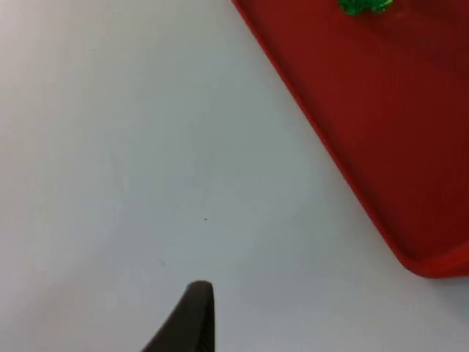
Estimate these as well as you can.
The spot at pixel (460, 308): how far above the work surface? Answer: It's 0.0 cm up.
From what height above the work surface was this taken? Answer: It's 34.4 cm up.
